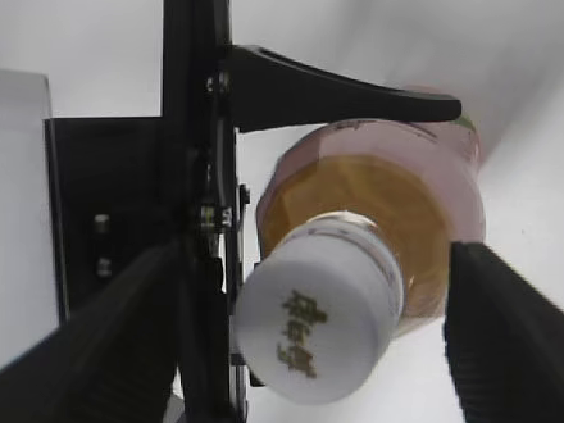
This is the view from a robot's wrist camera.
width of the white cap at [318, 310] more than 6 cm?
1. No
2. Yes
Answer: 1.
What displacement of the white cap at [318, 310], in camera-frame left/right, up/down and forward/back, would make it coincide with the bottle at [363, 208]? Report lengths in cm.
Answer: right by 1.0 cm, up by 1.4 cm, forward by 4.1 cm
